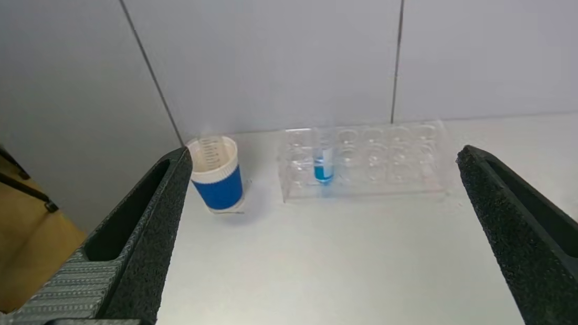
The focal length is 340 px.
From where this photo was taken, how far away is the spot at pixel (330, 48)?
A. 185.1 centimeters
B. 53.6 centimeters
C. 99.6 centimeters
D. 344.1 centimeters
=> B. 53.6 centimeters
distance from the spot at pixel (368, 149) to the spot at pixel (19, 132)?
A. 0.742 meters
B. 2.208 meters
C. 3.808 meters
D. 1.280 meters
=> A. 0.742 meters
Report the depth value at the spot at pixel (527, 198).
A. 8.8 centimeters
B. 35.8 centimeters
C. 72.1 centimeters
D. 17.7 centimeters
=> A. 8.8 centimeters
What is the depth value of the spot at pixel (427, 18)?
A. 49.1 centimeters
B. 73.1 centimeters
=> A. 49.1 centimeters
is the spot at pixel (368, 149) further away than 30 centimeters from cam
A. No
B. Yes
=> B. Yes
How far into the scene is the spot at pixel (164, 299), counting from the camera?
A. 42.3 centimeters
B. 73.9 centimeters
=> A. 42.3 centimeters
